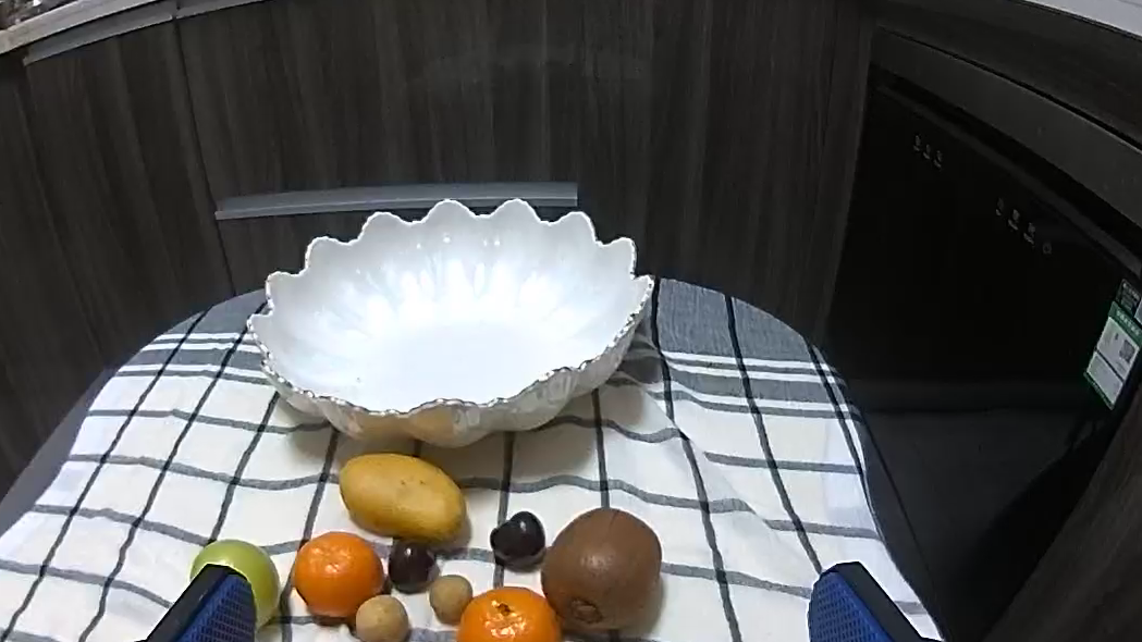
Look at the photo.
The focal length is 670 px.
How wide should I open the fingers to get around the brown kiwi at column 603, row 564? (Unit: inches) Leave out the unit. 2.1
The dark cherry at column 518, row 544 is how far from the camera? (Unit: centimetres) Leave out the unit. 34.3
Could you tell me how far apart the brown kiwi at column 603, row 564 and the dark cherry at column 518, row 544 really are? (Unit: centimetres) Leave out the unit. 6.3
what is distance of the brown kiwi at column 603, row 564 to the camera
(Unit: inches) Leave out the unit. 11.5
